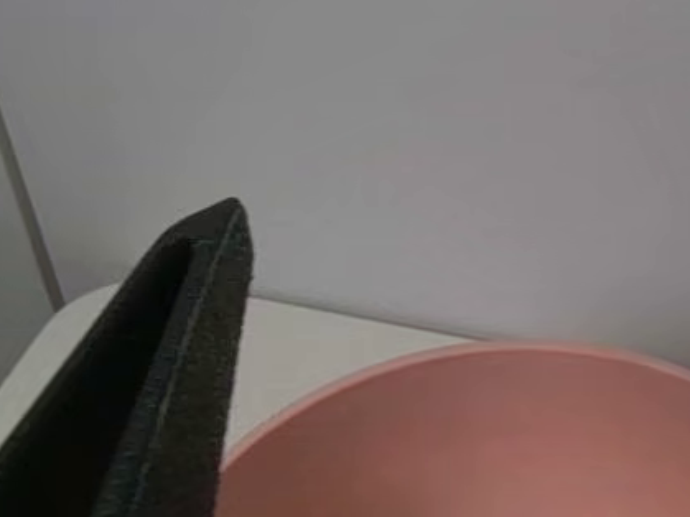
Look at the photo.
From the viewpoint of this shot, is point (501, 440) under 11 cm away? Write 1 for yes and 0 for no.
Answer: 0
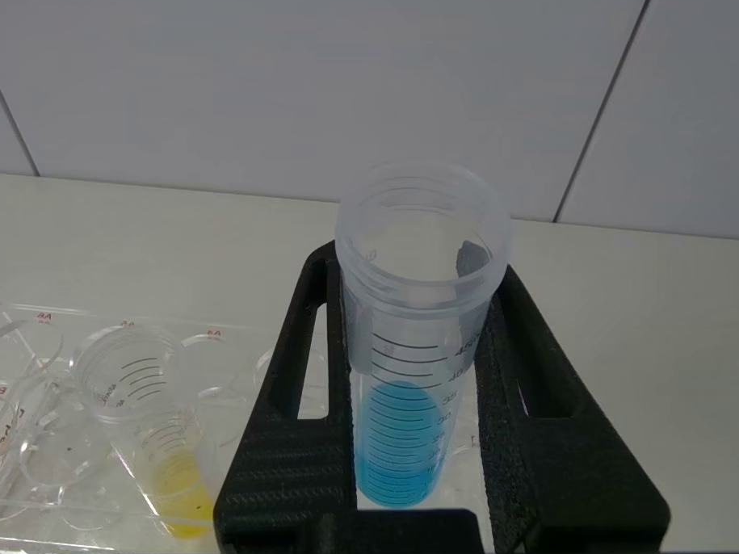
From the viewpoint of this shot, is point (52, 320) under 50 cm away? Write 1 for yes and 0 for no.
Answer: 1
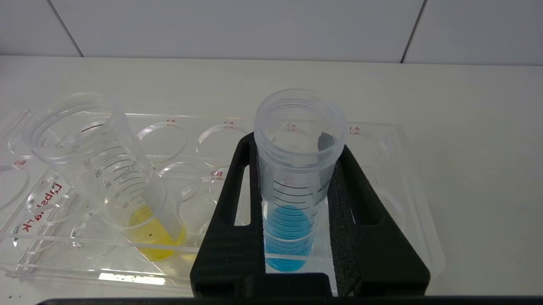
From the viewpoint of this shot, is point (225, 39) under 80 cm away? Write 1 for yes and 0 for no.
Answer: 1
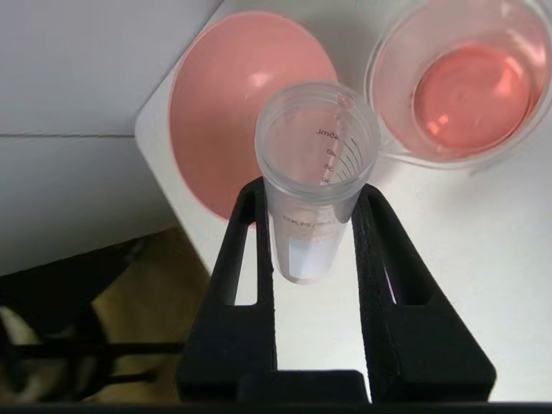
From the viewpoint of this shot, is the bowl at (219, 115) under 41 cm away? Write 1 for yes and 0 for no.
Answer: 1
